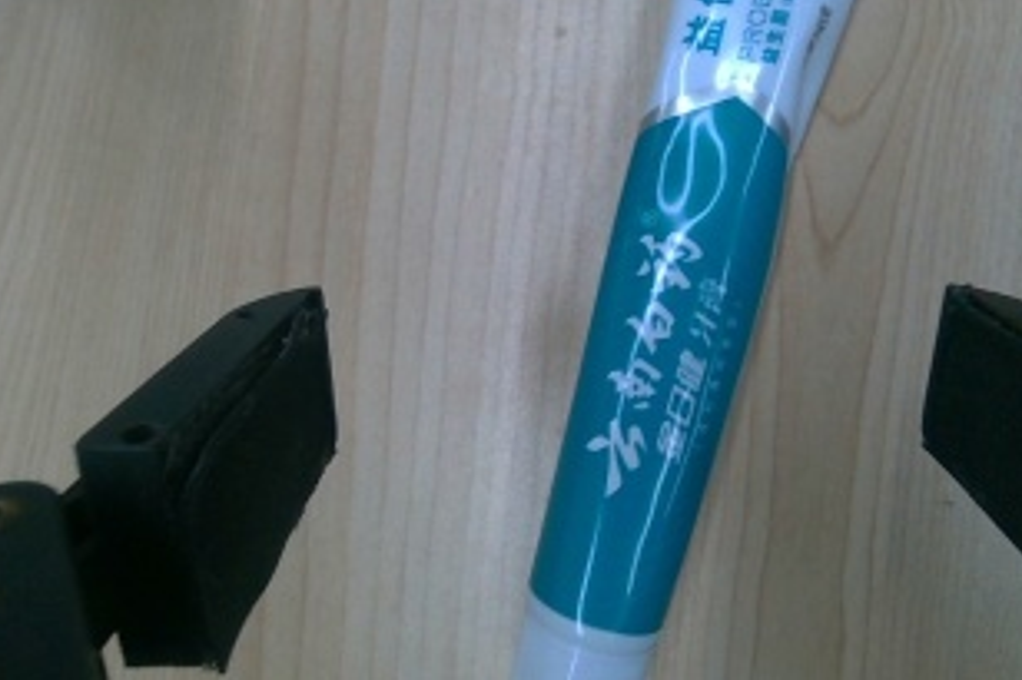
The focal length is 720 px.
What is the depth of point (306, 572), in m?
0.184
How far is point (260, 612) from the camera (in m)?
0.187
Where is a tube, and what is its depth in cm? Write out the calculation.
Position in the image: (678, 333)
Edge pixels: (607, 250), (762, 299)
Apparent size = √((762 − 607)² + (299 − 250)²) = 163 px
Actual size ≈ 3.4 cm
Depth = focal length × actual size ÷ apparent size = 720 × 3.4 ÷ 163 = 15.0 cm
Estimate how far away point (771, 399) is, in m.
0.164
